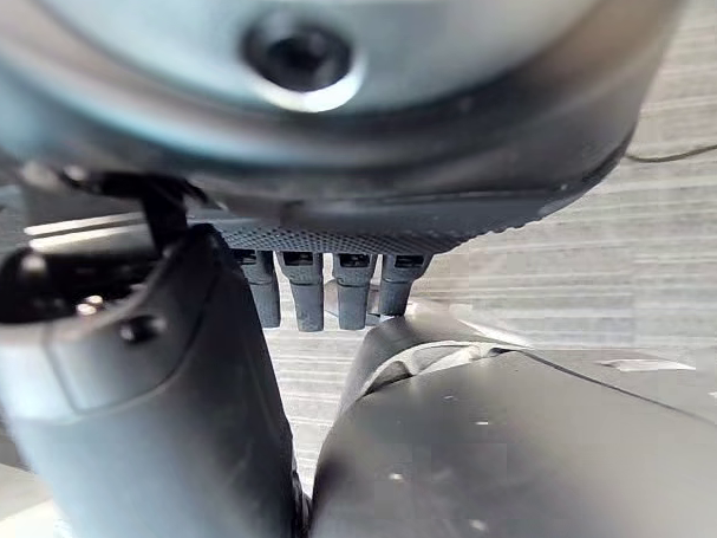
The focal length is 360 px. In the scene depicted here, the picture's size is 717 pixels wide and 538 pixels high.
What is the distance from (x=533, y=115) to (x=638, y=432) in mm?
55

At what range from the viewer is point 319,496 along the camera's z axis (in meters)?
0.076

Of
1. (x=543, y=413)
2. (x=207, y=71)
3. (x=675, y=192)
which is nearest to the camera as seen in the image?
(x=207, y=71)

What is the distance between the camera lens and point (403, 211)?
0.216ft

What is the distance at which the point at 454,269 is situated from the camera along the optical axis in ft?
1.933

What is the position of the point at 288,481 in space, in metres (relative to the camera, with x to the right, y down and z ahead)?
(-0.014, 0.042, 0.068)

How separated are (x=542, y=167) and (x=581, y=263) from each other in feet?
1.857

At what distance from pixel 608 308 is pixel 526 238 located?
15.4 cm

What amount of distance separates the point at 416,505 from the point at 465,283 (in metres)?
0.545

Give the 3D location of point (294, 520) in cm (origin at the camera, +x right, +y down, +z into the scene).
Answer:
(-1.3, 5.0, 6.9)

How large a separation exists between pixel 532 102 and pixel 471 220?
0.027 meters

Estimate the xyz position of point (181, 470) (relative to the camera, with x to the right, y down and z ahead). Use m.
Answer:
(-0.024, 0.027, 0.047)

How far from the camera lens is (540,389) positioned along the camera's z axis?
71 millimetres

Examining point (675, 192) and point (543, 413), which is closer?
point (543, 413)

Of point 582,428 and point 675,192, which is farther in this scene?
point 675,192

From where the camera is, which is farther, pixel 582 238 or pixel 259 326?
pixel 582 238

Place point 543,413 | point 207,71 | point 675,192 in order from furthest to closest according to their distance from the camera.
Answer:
point 675,192, point 543,413, point 207,71

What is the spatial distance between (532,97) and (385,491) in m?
0.073

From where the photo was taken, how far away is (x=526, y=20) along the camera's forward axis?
43 millimetres

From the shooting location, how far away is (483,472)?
2.82 inches

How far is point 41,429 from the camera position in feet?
0.131

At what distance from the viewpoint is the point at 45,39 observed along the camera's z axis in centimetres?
3.9

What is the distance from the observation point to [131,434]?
43 millimetres
